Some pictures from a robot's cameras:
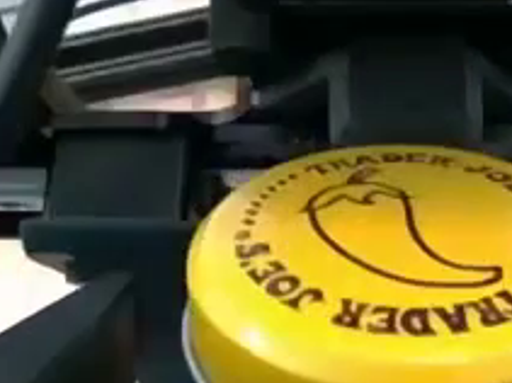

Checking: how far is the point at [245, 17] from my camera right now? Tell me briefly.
11.9 centimetres or so.
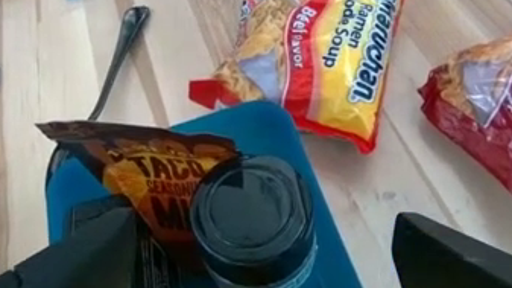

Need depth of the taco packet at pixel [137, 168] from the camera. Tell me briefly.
20.7 centimetres, roughly.
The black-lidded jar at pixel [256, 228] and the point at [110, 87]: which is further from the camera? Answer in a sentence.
The point at [110, 87] is the farther one.
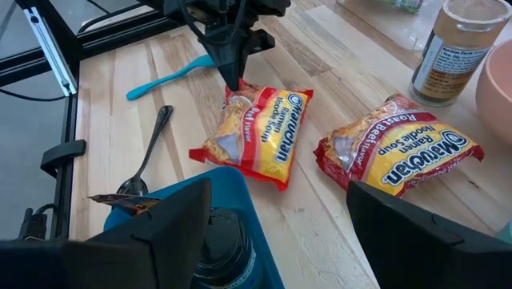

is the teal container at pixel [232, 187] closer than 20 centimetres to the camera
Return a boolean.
false
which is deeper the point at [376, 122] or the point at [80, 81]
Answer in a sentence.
The farther one is the point at [80, 81].
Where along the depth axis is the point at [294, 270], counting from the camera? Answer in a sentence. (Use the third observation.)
The point at [294, 270] sits about 24.0 centimetres away.
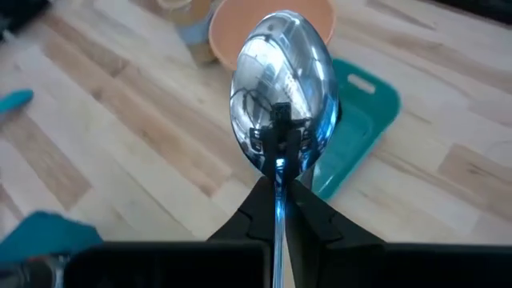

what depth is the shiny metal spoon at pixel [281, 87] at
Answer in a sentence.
It's roughly 8.8 centimetres from the lens.
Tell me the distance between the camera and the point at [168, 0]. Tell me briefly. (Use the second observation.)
41.3 centimetres or so.
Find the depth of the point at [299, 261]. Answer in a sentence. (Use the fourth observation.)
The camera is 7.7 centimetres from the point at [299, 261].
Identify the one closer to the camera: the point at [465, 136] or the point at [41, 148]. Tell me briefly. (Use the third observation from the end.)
Closer: the point at [465, 136]
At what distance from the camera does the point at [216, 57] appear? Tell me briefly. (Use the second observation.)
Depth: 36.8 centimetres.
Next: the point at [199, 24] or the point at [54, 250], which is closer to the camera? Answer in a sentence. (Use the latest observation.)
I'd say the point at [54, 250].
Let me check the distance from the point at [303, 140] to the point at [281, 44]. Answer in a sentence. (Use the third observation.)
That's roughly 21.6 centimetres.
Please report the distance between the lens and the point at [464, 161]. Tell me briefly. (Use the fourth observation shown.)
Roughly 28.0 centimetres.
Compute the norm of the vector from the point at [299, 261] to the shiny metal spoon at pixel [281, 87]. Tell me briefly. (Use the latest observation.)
Just about 5.5 centimetres.
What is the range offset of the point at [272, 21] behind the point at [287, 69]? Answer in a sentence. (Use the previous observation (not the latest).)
The point at [272, 21] is 9.6 centimetres farther back.
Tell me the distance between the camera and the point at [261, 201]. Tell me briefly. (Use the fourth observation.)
Roughly 8.1 centimetres.
